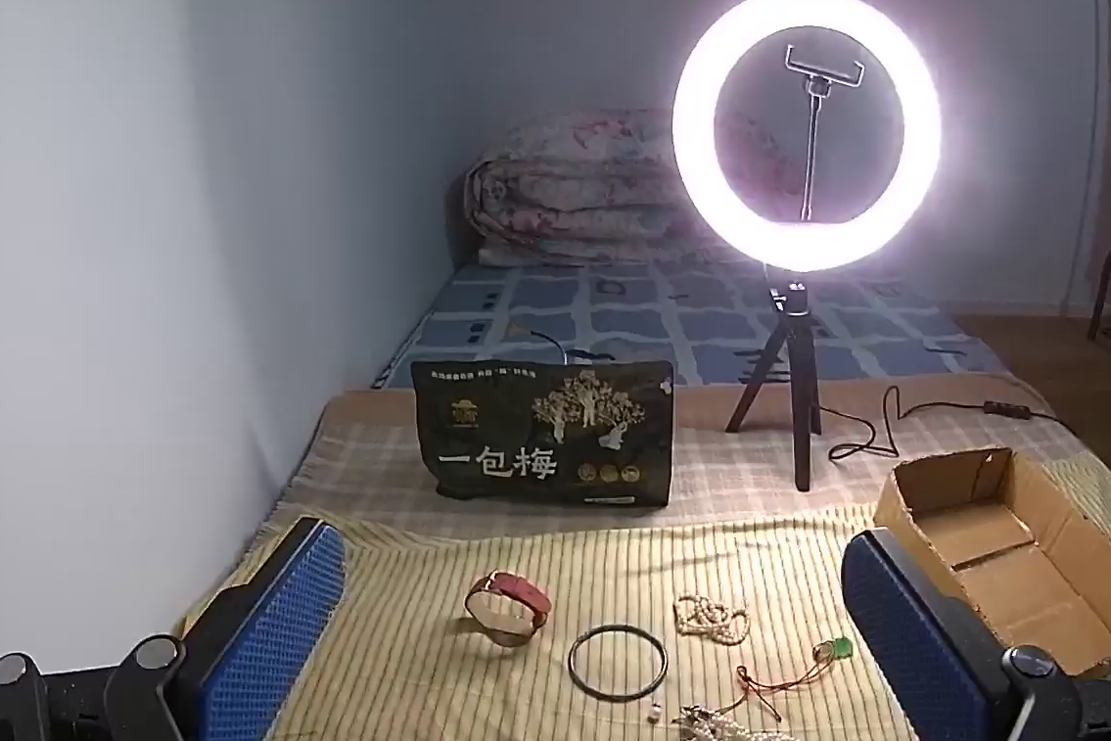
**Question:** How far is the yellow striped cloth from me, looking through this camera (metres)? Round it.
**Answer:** I'd say 0.34 m.

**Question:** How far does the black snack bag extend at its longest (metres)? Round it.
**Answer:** I'd say 0.24 m.

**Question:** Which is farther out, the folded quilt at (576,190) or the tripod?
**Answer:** The folded quilt, I'd say.

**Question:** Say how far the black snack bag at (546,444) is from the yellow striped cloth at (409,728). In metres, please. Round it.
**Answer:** roughly 0.28 m

